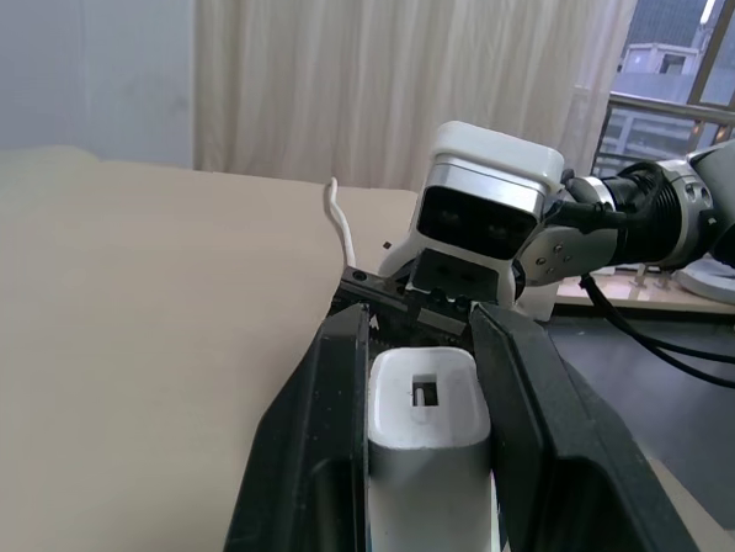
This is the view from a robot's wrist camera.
For the spot at pixel <469, 463> versus the spot at pixel <376, 10>, the deeper object is the spot at pixel <376, 10>.
The spot at pixel <429, 478> and the white charger at <427, 412> sit about 1.1 cm from each other.
The white charger at <427, 412> lies at roughly 8.3 cm from the camera.
Of the spot at pixel <341, 75> and the spot at pixel <479, 175>, the more distant from the viewpoint is the spot at pixel <341, 75>.
Between the spot at pixel <469, 463> and the spot at pixel <341, 75>, the distance is 129.4 cm.
The spot at pixel <531, 269> appears at a camera distance of 26.4 cm.
